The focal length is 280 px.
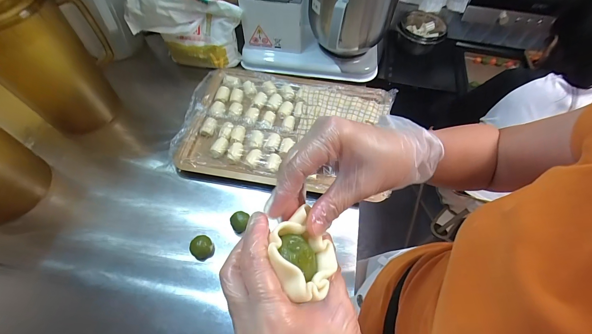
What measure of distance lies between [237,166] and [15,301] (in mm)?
552

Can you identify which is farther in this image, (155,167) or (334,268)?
(155,167)

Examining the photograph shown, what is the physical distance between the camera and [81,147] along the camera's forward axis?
74.0 centimetres

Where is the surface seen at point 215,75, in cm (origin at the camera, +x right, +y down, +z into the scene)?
(-23.2, -26.4, 79.2)

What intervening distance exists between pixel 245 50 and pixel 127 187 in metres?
0.56

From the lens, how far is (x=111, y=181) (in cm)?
83.0

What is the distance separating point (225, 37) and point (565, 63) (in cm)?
98.2

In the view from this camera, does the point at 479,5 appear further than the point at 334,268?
Yes

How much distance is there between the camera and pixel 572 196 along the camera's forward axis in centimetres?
18.1

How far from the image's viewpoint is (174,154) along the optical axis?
2.014 feet

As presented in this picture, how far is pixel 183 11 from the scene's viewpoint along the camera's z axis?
724 millimetres

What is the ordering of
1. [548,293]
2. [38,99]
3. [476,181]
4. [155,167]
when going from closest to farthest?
1. [548,293]
2. [476,181]
3. [38,99]
4. [155,167]

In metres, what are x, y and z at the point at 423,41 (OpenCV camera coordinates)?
(0.694, -0.681, 1.502)

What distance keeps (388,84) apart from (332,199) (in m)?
1.37

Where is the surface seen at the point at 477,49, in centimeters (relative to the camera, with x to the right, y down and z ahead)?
(104.8, -67.6, 158.7)

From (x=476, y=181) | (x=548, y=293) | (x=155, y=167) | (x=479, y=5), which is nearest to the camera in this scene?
(x=548, y=293)

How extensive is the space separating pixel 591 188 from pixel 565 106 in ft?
2.93

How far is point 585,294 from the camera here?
5.63 inches

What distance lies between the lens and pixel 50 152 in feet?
2.33

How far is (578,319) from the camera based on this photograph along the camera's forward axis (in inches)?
5.47

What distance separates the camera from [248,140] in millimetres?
664

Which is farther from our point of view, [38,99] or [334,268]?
[38,99]

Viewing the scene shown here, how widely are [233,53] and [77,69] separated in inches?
15.21
